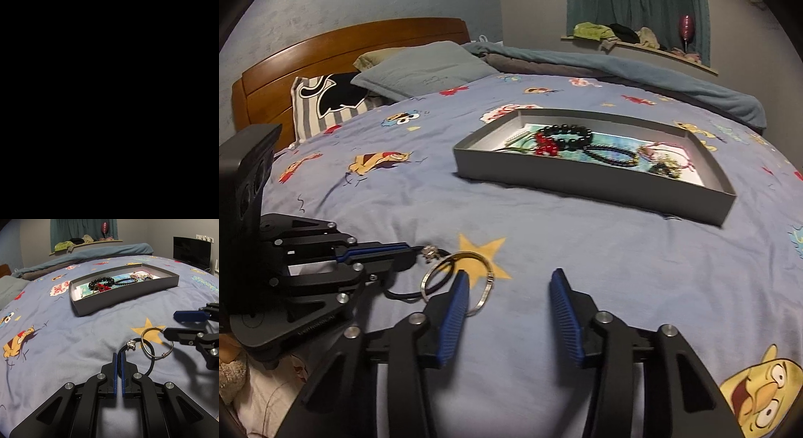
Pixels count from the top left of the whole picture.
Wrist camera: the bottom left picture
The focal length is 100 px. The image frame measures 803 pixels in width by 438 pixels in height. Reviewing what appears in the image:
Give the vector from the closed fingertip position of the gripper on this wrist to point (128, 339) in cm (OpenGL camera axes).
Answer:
(1.2, 2.3, -0.4)

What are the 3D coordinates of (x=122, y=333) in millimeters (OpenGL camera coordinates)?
(18, -7, -141)

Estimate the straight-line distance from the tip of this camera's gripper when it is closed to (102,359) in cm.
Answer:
2.4

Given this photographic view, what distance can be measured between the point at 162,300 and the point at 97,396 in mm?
204

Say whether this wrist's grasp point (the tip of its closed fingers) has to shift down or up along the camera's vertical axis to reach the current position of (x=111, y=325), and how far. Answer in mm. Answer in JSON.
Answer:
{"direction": "up", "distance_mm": 41}

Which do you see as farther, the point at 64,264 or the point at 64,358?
the point at 64,264

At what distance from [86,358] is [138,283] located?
174 millimetres

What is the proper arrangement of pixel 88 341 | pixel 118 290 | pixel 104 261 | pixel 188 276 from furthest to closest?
pixel 104 261 → pixel 188 276 → pixel 118 290 → pixel 88 341

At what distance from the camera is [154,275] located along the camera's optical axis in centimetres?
31.9

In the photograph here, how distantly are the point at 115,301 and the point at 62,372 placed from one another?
0.158 meters

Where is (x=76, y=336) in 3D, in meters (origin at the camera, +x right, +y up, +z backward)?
(-0.048, -0.011, -0.145)

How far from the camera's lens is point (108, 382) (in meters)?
0.074

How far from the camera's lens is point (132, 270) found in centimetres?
35.9

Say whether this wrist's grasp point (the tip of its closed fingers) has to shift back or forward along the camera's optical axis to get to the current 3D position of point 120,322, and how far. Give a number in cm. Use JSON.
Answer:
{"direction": "forward", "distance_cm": 2.8}

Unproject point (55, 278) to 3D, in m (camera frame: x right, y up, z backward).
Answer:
(-0.368, 0.331, -0.570)

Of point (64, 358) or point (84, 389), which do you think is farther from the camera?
point (64, 358)

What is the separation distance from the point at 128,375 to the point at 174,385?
3.8 cm

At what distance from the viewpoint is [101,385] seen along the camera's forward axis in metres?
0.072

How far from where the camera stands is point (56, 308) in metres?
0.238

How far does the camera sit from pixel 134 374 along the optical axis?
0.252 ft

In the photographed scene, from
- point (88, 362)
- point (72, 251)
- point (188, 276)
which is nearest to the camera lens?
point (88, 362)

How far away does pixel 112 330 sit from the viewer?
14.6cm

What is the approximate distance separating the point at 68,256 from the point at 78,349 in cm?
121.9

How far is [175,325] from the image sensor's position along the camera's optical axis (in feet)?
0.457

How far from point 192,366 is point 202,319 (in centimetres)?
7.4

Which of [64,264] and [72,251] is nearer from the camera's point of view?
[64,264]

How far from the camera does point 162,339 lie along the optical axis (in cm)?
12.7
